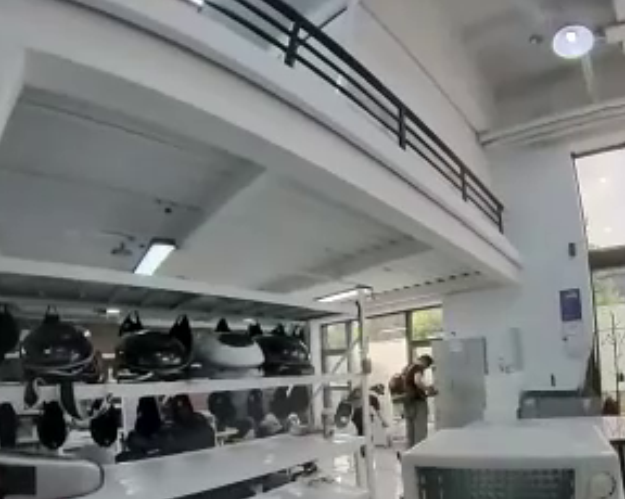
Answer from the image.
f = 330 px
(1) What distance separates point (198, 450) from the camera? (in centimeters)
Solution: The camera is 187.0 centimeters from point (198, 450).
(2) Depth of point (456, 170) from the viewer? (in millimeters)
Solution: Roughly 3906 millimeters from the viewpoint.
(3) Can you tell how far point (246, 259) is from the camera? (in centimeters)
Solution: Roughly 416.8 centimeters.
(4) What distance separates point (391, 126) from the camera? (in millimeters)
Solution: Looks like 3218 millimeters.
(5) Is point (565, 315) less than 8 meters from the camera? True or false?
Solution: True
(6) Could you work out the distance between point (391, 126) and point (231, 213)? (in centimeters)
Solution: approx 166.4 centimeters
